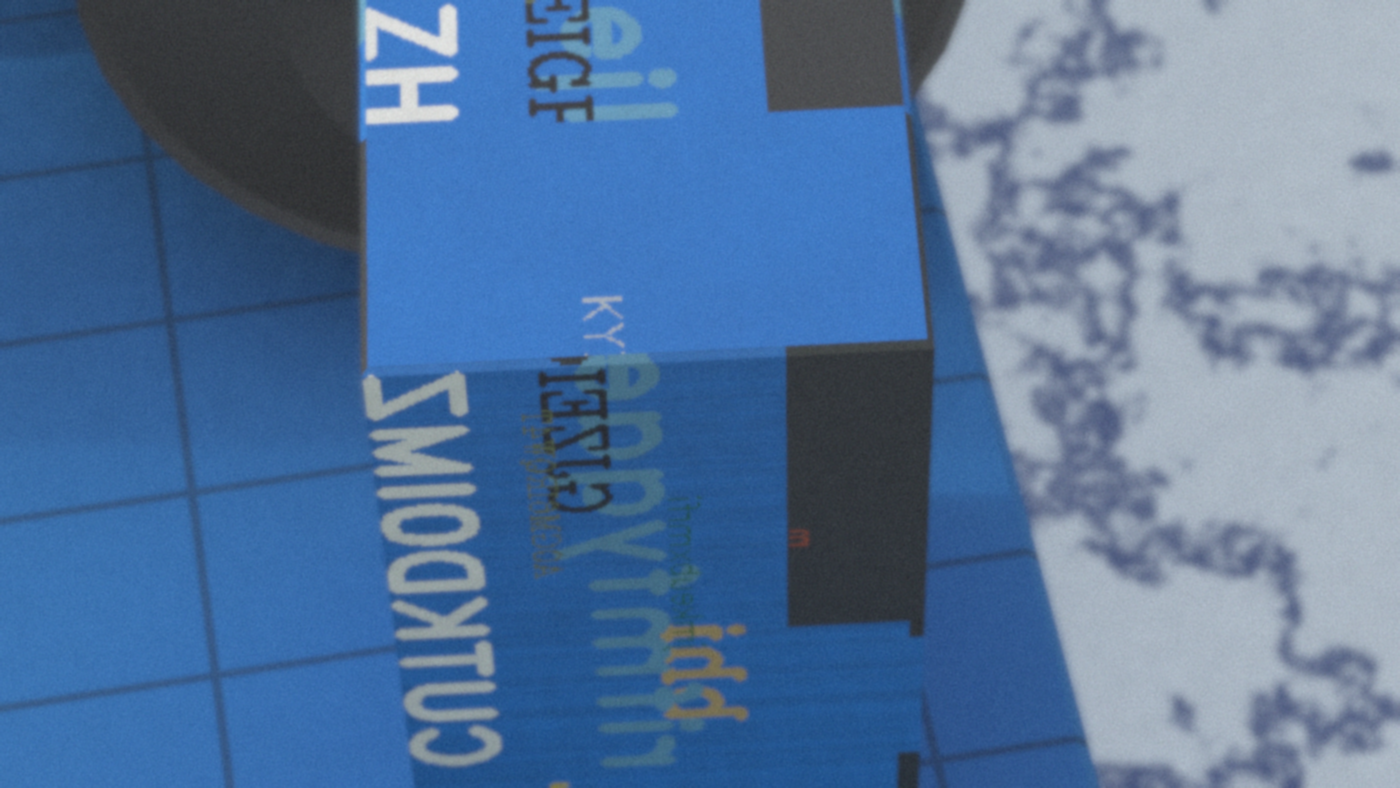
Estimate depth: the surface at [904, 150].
Roughly 19.8 inches.
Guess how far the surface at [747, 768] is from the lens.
Roughly 21.8 inches.
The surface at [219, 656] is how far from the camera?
Roughly 25.9 inches.
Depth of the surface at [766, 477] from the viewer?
Roughly 19.9 inches.
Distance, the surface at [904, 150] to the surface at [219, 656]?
Roughly 7.5 inches.
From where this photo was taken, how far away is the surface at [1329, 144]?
Roughly 66.7 inches.
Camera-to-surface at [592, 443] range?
Roughly 19.6 inches.
